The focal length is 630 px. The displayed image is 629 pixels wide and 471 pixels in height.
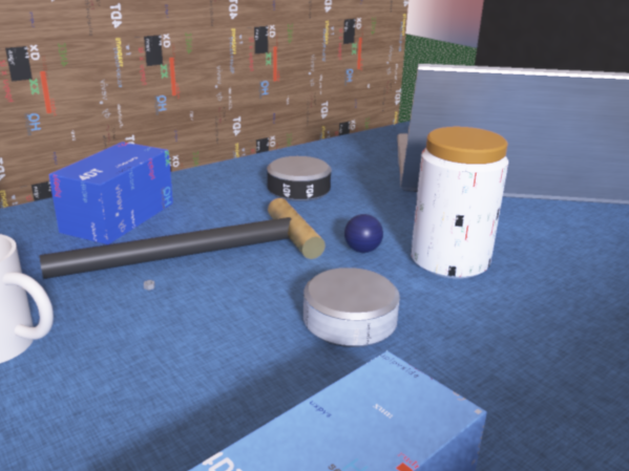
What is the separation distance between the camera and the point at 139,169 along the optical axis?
0.72m

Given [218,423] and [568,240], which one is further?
[568,240]

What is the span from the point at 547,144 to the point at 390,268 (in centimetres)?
26.5

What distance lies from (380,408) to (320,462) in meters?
0.06

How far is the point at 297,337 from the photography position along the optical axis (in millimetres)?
554

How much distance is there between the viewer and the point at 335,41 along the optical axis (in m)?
1.28

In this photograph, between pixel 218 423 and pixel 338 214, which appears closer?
pixel 218 423

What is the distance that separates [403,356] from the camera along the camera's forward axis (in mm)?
534

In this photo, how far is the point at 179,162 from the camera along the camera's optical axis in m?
1.16

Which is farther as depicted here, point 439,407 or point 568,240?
point 568,240

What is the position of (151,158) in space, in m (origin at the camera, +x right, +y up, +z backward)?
(-0.191, 0.090, -0.743)

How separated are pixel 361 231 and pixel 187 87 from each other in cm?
58.1

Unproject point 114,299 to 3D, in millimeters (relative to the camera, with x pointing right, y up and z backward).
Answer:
(-189, -61, -601)

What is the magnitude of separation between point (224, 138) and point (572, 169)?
64.8 cm

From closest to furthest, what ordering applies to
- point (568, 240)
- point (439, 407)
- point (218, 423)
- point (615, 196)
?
point (439, 407), point (218, 423), point (568, 240), point (615, 196)

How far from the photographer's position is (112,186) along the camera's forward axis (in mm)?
687

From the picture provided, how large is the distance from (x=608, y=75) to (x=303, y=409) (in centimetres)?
51.9

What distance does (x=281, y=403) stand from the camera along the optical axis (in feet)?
1.57

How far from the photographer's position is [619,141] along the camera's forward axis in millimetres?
749

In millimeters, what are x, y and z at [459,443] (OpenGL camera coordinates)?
(82, -118, -358)

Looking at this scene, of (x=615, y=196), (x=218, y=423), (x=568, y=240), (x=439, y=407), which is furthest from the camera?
(x=615, y=196)

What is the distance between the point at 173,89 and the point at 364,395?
0.85 metres

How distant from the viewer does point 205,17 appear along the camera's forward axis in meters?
1.09
